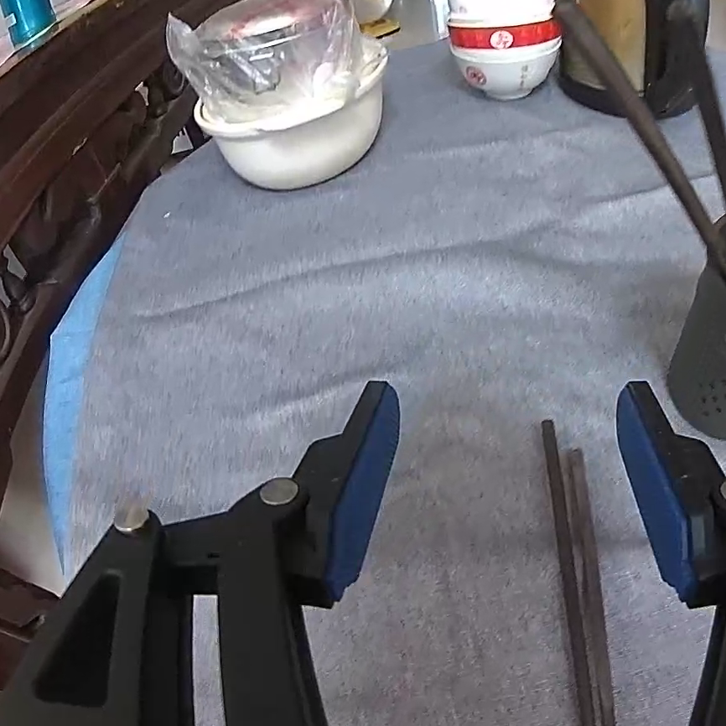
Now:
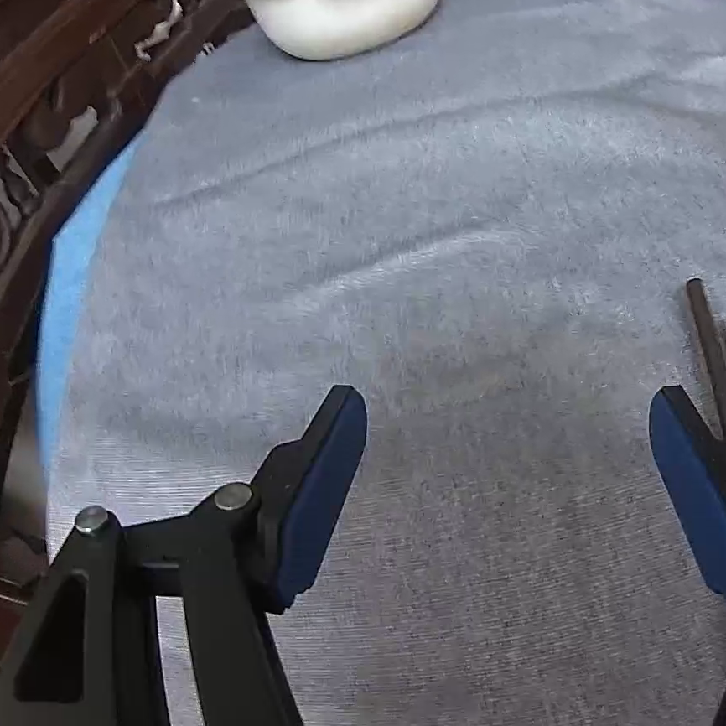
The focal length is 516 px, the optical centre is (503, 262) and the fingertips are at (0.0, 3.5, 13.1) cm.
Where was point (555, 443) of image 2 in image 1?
[437, 535]
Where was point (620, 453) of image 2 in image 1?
[482, 544]
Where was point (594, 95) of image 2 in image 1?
[494, 247]
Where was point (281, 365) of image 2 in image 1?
[246, 468]
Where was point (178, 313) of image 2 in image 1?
[164, 418]
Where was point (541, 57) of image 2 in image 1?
[455, 205]
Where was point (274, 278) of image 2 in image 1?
[239, 398]
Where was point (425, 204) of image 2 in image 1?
[352, 346]
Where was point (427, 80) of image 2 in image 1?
[360, 223]
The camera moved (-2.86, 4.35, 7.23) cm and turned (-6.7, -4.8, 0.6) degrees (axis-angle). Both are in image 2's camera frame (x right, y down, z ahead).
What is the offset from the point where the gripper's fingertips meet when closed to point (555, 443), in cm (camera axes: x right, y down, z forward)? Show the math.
Same point in image 1: (437, 535)
Lens distortion: too large to triangulate
Depth ~ 16.6 cm
Right of the camera ~ 1.7 cm
Down from the camera ~ 6.1 cm
From the fingertips = (right, down, depth) - fingertips = (1.7, 6.1, 16.6) - (0.0, 3.5, 13.1) = (1.7, 2.6, 3.5) cm
Between the fingers? no
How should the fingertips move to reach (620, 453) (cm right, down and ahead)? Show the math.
Same point in image 1: (482, 544)
Lens distortion: too large to triangulate
Depth ~ 16.2 cm
Right of the camera ~ 3.9 cm
Down from the camera ~ 6.4 cm
From the fingertips = (right, down, depth) - fingertips = (3.9, 6.4, 16.2) - (0.0, 3.5, 13.1) = (3.9, 2.9, 3.1) cm
Between the fingers? no
